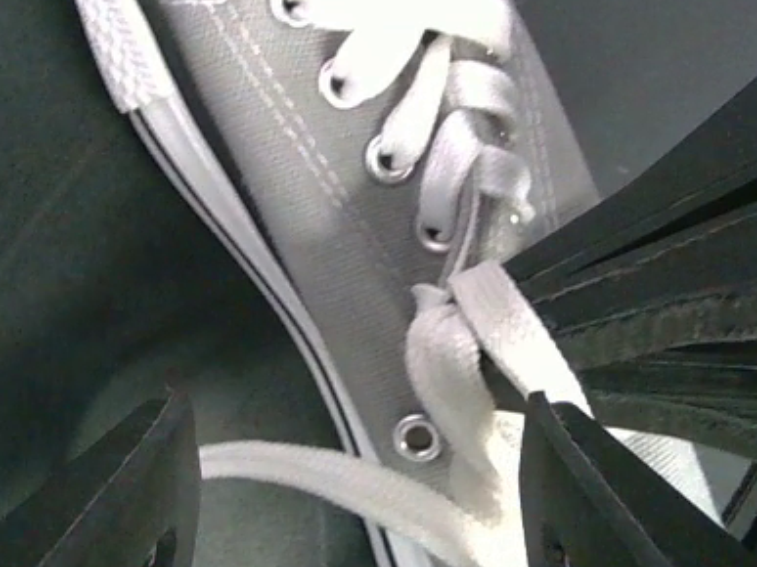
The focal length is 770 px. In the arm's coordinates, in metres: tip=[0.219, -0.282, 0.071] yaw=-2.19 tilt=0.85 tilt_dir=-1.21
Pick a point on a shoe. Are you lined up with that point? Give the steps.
Shoe: pixel (315, 51)
Where the gripper would land, going straight down: (259, 421)
Error right in the picture ≈ 0.005 m
Error up in the picture ≈ 0.060 m
Picture right, in the arm's axes = (cos(yaw), sin(yaw)) = (cos(-2.19), sin(-2.19)) = (-0.580, -0.814)
Picture up, in the arm's axes = (-sin(yaw), cos(yaw)) = (0.814, -0.580)
Move = error right * picture right + error up * picture up = 0.005 * (-0.580, -0.814) + 0.060 * (0.814, -0.580) = (0.046, -0.039) m
Target = tip + move = (0.219, -0.282) + (0.046, -0.039) = (0.265, -0.321) m
Length of the move = sqrt(0.046^2 + (-0.039)^2) = 0.060 m
Lined up (within 0.02 m)? 0.060 >= 0.02, so no
